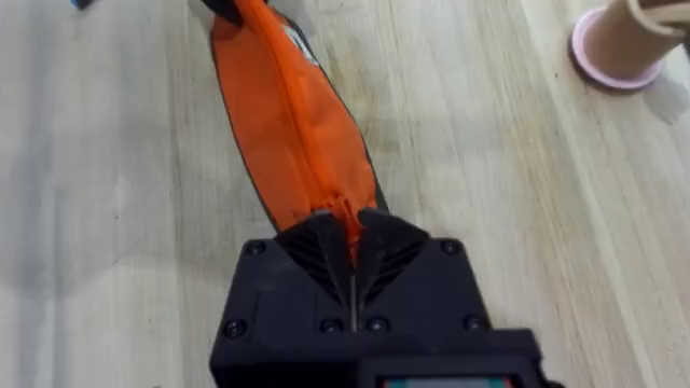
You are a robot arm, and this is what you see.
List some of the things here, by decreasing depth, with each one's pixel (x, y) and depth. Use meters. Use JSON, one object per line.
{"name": "pink round coaster", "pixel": [581, 28], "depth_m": 0.340}
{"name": "brown cup", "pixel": [623, 43], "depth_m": 0.301}

